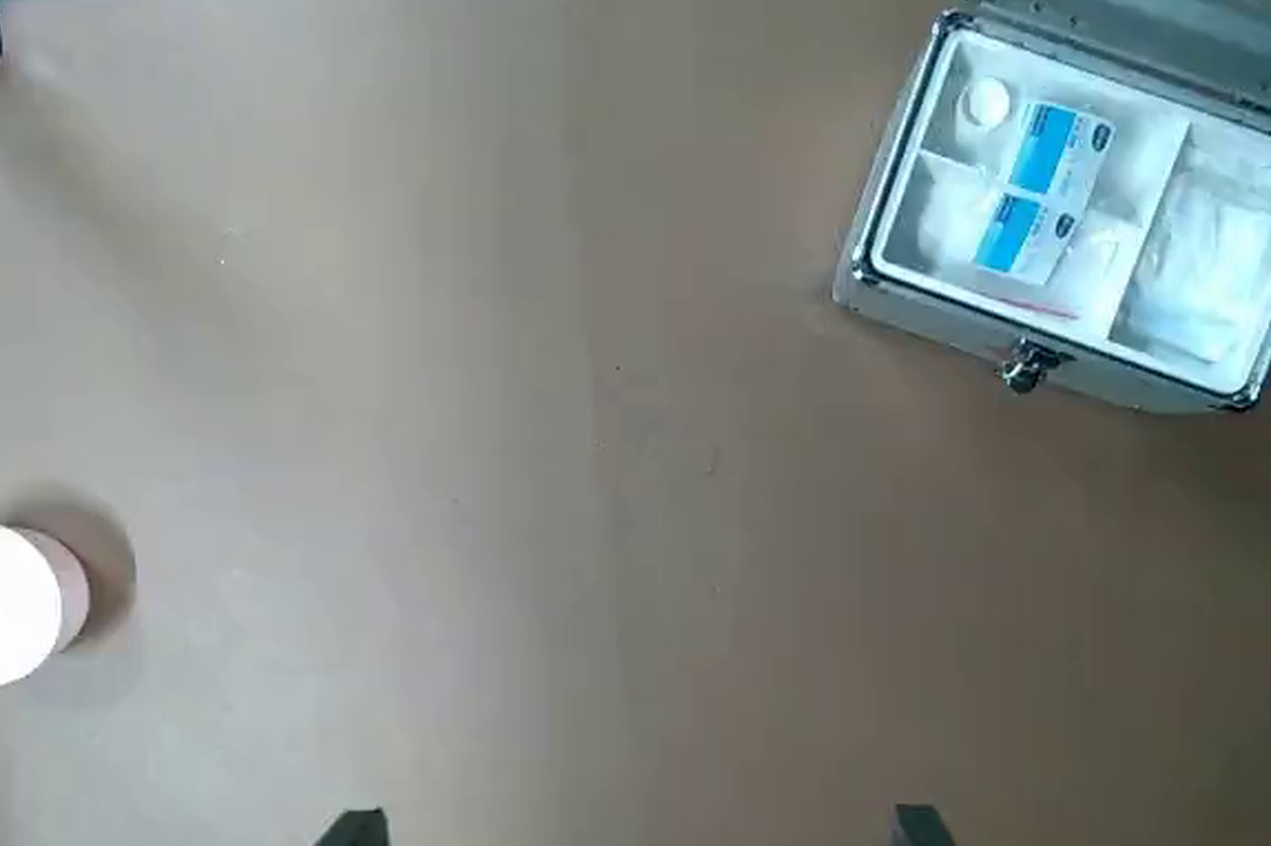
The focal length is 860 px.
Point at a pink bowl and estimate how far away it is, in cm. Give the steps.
Pixel: (23, 605)
Endpoints: (37, 532), (37, 667)
Apparent size = 667 - 532 = 135 px
True size ≈ 9.9 cm
Distance = focal length * true size / apparent size = 860 * 9.9 / 135 = 63.1 cm
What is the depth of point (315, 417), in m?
0.631
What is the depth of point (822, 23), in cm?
58.8
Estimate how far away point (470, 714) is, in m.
0.649
